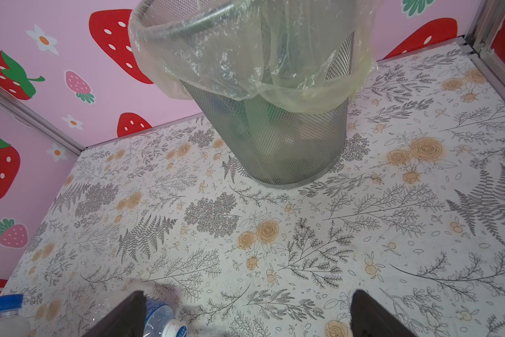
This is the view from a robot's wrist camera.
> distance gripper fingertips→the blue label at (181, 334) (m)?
0.273
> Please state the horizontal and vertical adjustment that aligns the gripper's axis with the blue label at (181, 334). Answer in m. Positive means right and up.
(-0.097, -0.226)
